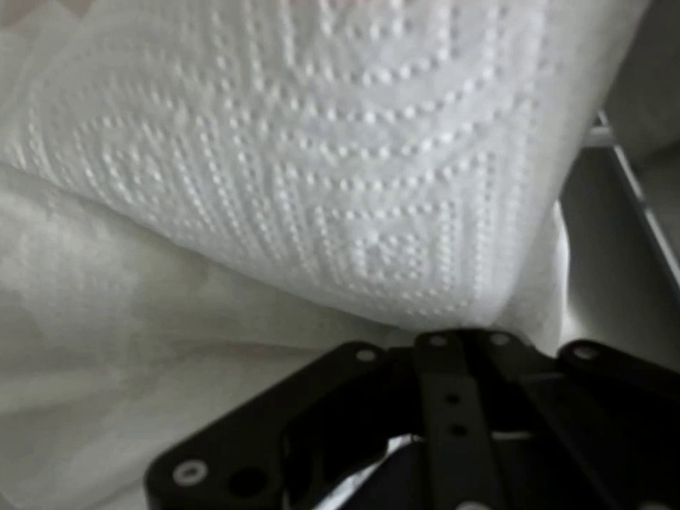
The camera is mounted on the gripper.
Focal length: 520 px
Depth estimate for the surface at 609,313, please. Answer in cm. Roughly 20.0cm
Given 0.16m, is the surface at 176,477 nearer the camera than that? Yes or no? Yes
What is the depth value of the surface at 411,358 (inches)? Roughly 4.9in
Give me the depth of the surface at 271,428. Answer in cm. Roughly 9.6cm
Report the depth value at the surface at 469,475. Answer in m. Roughly 0.075m
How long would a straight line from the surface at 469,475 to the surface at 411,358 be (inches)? Roughly 2.0in
